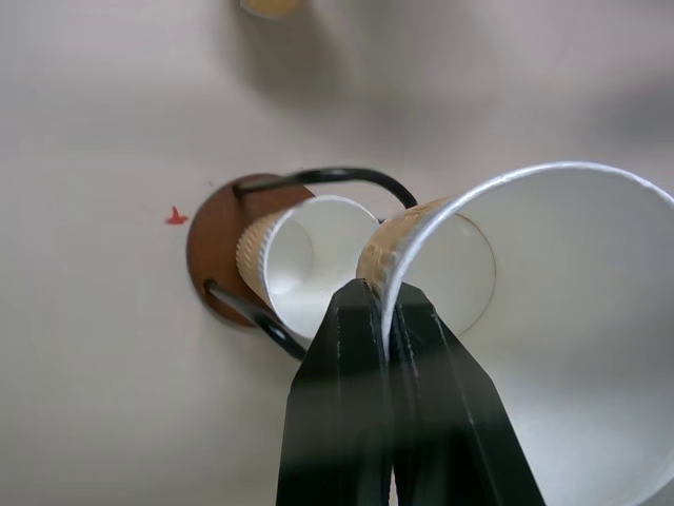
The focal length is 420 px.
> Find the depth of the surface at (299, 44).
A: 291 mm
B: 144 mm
A
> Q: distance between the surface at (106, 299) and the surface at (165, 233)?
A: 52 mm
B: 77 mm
A
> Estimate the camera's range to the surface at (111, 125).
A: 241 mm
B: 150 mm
A
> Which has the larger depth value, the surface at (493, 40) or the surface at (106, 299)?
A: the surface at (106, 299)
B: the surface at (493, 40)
B
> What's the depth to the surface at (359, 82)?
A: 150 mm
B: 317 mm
B
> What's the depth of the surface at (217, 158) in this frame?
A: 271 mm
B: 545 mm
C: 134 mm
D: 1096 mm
A
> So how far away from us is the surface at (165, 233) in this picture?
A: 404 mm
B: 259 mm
B
